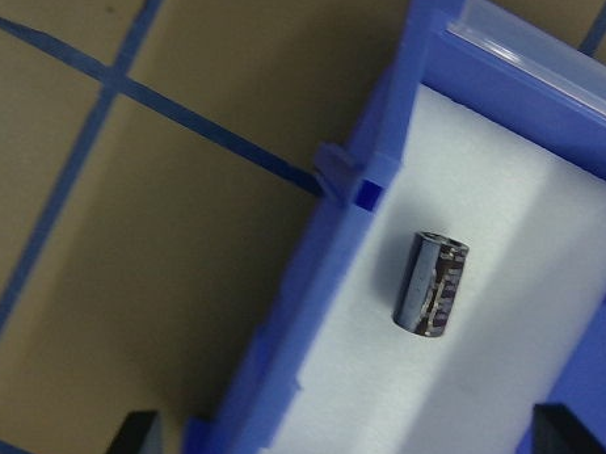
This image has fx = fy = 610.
Question: I'm trying to figure out if the spot at [311, 87] or the blue bin at [307, 315] is closer to the camera. Which?
Answer: blue bin at [307, 315]

Question: Say which is more distant from the camera: the spot at [482, 17] or the spot at [244, 358].
Answer: spot at [244, 358]

Question: So how much further back is the spot at [79, 163] than the spot at [344, 261], then (cm)? Digits only.
Answer: 8.5

Question: Guess how far the spot at [447, 413] is from the lens. I need it in cm. Digits only.
Answer: 39.1

Question: If you measured straight from the capacitor at [432, 284] to the blue bin at [307, 315] with a ruler, what would you get (cm)? Digits only.
Answer: 12.1

Question: Can you tell how far the capacitor at [432, 284] is from the camera (cm)? Digits only.
Answer: 34.6

Question: Can you estimate how far the spot at [60, 159] is from the spot at [344, 261] (cm)? Digits only.
Answer: 17.8

Question: How far away does the spot at [60, 159] sit from the point where this was shot (cm)? Digits only.
Answer: 32.8

